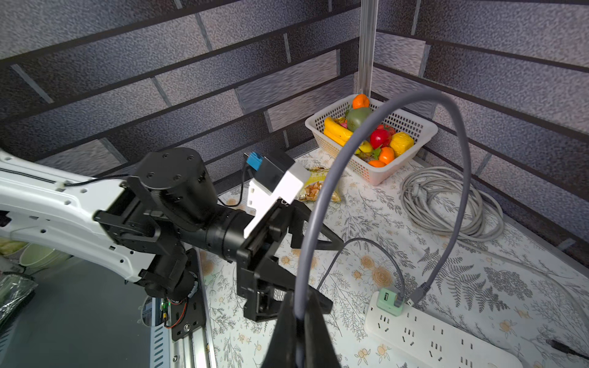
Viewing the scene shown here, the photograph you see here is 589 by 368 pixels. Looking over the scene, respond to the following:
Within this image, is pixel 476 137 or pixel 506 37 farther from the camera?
pixel 476 137

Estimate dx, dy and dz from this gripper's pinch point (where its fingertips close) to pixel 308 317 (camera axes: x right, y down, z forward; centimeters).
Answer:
(0.3, -0.5, -1.9)

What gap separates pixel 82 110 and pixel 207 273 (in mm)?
464

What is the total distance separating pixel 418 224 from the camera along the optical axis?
0.520 meters

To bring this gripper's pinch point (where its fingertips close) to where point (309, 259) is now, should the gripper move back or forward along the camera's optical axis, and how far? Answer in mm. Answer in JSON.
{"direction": "back", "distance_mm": 19}

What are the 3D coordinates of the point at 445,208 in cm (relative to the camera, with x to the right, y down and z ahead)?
(39.1, 5.6, 54.3)

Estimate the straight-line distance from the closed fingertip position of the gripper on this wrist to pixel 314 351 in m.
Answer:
0.033

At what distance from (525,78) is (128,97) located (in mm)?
865

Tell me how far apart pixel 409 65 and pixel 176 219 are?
70.1 centimetres

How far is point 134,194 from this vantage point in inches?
10.38

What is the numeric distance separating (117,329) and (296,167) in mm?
594

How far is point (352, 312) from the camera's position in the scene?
16.78 inches

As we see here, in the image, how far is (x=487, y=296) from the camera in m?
0.406

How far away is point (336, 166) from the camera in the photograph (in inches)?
3.00

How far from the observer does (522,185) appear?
1.560 ft

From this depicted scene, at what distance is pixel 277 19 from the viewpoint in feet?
1.798

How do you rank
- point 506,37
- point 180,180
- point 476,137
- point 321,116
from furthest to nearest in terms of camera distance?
1. point 321,116
2. point 476,137
3. point 506,37
4. point 180,180

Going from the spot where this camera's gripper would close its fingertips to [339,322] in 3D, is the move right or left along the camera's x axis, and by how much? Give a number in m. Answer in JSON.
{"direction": "right", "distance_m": 0.084}

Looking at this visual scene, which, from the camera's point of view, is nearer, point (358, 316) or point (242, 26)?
point (358, 316)

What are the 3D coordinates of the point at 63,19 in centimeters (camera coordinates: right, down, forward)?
(-44.4, -29.4, 39.2)

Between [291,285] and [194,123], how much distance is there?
1.857 feet

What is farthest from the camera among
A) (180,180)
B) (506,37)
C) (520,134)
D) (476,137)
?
(476,137)

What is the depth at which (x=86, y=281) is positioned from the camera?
566 millimetres

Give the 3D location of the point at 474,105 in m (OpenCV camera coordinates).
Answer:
(0.430, -0.181, 0.499)

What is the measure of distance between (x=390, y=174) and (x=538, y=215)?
1.068 feet

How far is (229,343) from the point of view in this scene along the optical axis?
42.5cm

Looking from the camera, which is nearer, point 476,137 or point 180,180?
point 180,180
